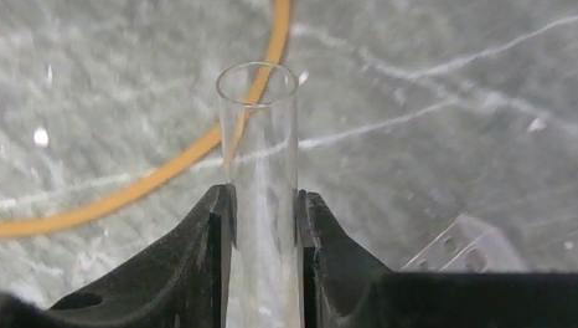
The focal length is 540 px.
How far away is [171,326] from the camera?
0.255ft

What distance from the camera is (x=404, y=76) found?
0.289 m

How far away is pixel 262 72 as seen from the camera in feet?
0.434

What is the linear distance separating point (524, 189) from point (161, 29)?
0.724ft

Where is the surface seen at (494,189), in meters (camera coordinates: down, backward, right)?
(0.014, -0.308, 0.117)

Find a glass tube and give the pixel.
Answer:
(258, 106)

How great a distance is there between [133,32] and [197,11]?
33mm

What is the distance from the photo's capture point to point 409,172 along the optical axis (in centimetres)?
29.6

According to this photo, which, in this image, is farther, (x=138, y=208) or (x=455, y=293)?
(x=138, y=208)

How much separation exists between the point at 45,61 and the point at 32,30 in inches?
0.60

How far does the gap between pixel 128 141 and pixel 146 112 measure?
1.7 cm

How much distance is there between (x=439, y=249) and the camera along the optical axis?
30.3 centimetres

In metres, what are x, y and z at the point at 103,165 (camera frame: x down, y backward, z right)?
(0.001, -0.262, -0.090)

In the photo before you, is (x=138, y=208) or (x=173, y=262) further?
(x=138, y=208)

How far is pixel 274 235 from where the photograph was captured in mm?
157

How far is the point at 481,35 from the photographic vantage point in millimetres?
295

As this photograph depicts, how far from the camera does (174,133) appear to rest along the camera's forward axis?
0.877 feet

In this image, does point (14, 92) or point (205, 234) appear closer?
point (205, 234)
